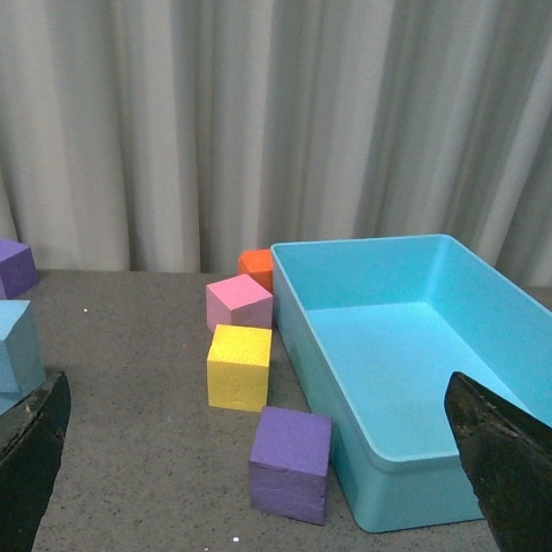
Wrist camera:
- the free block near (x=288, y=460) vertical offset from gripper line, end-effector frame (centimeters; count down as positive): +21.6
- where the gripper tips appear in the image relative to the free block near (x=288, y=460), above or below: above
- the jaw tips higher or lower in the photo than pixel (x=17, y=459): higher
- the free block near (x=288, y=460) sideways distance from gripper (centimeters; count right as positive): +4.9
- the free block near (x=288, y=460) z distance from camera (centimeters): 34.0
